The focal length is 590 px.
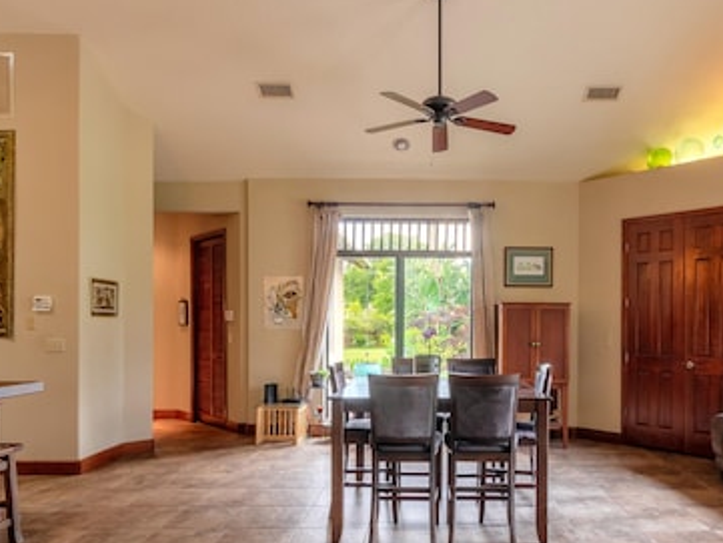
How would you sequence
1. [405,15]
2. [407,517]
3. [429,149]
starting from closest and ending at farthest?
[407,517] < [405,15] < [429,149]

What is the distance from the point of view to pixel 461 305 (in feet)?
22.3

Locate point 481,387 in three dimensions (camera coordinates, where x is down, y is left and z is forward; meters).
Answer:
(0.69, -0.71, 3.35)

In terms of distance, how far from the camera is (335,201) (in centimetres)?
702

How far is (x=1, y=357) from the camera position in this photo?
5.41 meters

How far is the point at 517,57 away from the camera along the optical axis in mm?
5175

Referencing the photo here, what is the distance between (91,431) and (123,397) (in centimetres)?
57

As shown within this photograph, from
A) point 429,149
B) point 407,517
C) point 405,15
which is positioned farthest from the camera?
point 429,149

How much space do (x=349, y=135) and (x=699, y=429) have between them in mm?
4612

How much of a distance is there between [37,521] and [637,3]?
5680mm

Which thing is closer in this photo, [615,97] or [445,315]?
[615,97]

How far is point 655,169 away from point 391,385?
4.15m

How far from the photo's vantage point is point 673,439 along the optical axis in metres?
5.40

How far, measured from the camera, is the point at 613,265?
6206mm

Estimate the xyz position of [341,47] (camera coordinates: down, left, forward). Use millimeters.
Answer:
(-1890, 127, 5289)

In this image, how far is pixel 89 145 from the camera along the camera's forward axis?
5.60m

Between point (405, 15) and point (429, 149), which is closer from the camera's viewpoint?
point (405, 15)

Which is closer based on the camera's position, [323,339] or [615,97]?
[615,97]

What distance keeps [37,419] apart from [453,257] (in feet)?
14.2

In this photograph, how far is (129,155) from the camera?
248 inches

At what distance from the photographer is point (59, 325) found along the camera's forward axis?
17.6 ft

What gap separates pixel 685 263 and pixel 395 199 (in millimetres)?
3245

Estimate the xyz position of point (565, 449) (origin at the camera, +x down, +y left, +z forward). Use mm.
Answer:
(1843, -2116, 5718)
